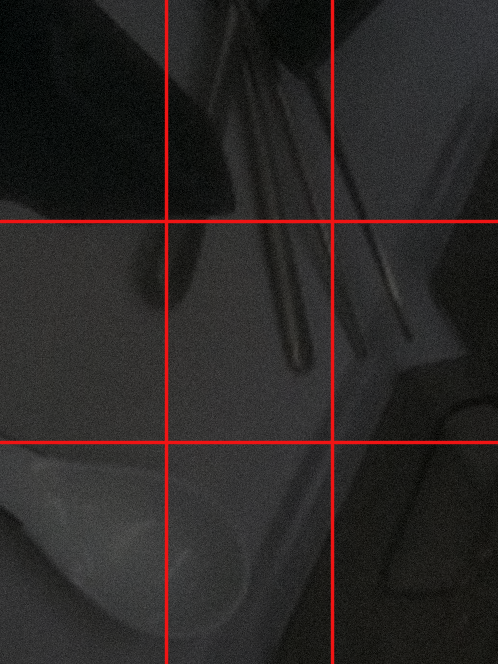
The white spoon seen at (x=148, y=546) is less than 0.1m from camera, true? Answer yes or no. no
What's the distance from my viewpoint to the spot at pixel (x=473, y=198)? The spot at pixel (x=473, y=198) sits about 0.411m away.
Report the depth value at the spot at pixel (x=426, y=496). I'd estimate 0.281m.
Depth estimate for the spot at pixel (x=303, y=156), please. It's 0.318m away.
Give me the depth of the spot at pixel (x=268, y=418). 0.282m.
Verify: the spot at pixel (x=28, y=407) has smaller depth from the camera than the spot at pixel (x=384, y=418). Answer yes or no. yes
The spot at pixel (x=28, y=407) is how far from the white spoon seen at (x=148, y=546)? Straight line: 0.053m.
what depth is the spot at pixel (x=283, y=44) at Estimated at 0.290m.
